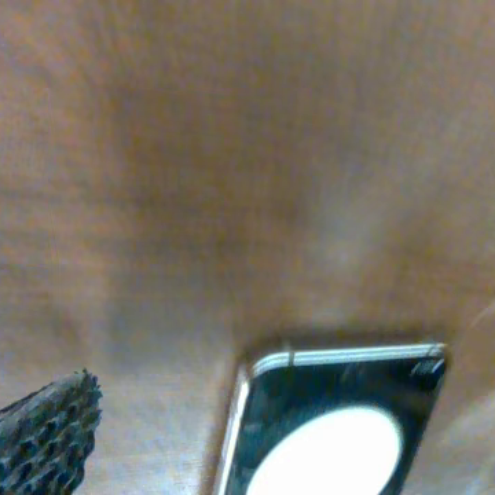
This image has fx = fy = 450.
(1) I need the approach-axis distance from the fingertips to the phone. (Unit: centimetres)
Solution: 2.3
